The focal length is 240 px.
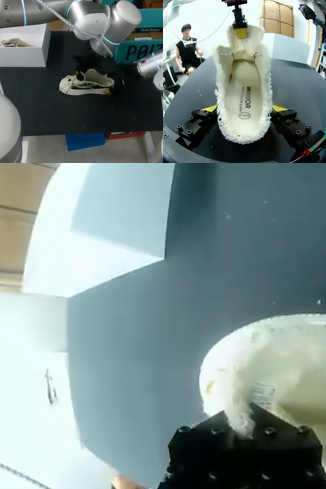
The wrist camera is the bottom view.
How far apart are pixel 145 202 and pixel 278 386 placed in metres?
0.276

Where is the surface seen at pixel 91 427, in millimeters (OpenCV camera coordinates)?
(-185, 231, 510)

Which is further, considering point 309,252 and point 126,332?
point 126,332

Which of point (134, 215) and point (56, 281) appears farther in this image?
point (56, 281)

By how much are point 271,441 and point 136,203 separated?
0.297 metres

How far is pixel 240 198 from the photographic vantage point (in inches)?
9.08

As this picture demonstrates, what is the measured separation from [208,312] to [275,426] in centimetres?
18.7

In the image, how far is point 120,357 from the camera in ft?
1.278

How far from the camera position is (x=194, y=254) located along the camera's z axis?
0.906 feet

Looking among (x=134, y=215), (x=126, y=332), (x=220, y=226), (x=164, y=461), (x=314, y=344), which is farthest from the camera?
(x=126, y=332)

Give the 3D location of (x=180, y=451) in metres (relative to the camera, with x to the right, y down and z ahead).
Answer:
(0.004, 0.046, 0.079)

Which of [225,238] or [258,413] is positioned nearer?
[258,413]

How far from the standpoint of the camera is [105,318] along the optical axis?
0.432 metres

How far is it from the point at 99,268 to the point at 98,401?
0.268 meters

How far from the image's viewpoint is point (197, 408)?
267mm

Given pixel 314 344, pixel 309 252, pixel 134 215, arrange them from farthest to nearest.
pixel 134 215 → pixel 309 252 → pixel 314 344

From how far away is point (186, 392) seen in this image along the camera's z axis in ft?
0.921

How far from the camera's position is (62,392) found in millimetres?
1087

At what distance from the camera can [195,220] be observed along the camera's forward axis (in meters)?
0.279

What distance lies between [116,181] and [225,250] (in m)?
0.165

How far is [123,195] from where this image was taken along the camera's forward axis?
0.264m

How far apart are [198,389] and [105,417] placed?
0.269 m

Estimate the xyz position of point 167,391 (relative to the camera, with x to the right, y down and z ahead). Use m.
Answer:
(0.003, 0.086, 0.306)
